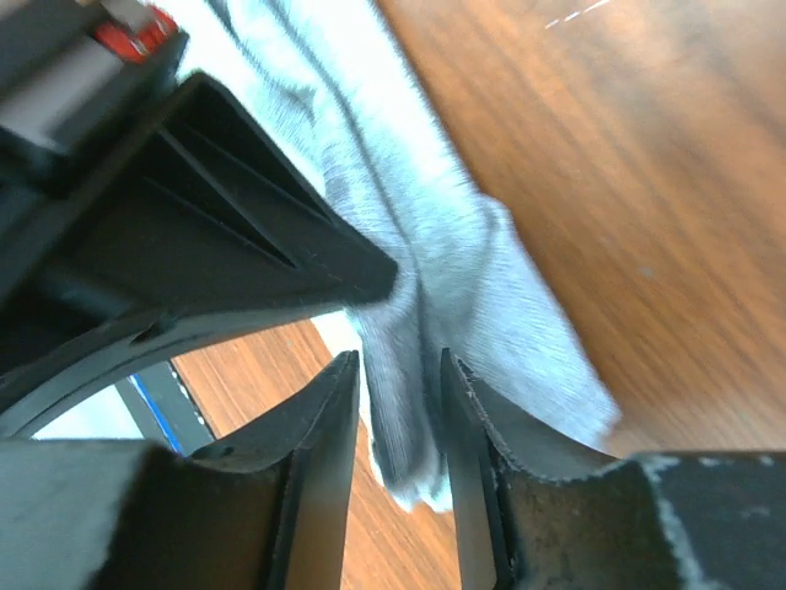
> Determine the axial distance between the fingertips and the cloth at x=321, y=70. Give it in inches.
Approx. 3.6 in
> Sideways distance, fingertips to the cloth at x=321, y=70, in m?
Left by 0.028 m
